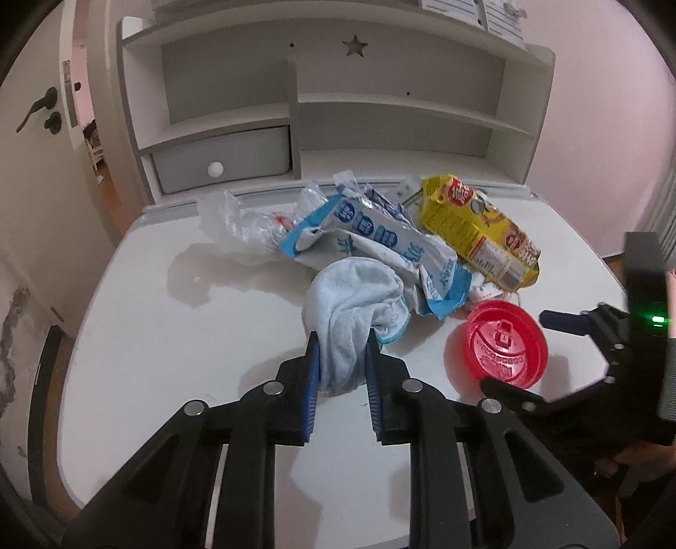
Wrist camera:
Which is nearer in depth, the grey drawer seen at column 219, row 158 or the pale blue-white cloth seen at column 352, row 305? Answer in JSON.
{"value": "pale blue-white cloth"}

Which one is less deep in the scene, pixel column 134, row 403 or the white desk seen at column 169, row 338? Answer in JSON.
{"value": "pixel column 134, row 403"}

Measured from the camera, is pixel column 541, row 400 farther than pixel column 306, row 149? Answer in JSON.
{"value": false}

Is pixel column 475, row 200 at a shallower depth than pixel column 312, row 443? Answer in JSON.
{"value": false}

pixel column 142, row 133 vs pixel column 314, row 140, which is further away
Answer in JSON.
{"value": "pixel column 314, row 140"}

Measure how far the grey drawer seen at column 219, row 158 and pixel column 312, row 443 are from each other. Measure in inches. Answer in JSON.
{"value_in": 15.3}

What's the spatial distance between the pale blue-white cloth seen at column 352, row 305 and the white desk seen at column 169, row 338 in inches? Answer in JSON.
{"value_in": 6.7}

